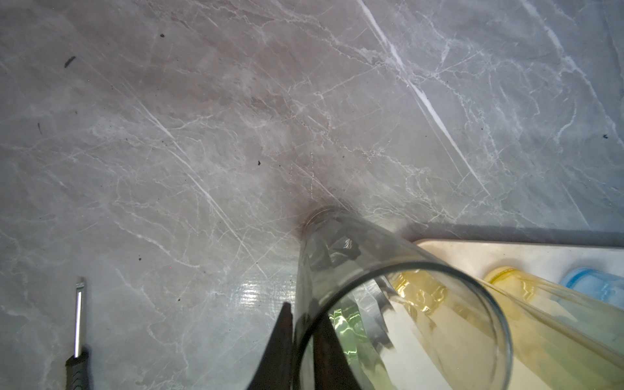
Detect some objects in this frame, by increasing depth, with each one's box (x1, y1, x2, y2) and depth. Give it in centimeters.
- screwdriver: [65, 280, 89, 390], 20.5 cm
- white tray: [414, 239, 624, 283], 23.3 cm

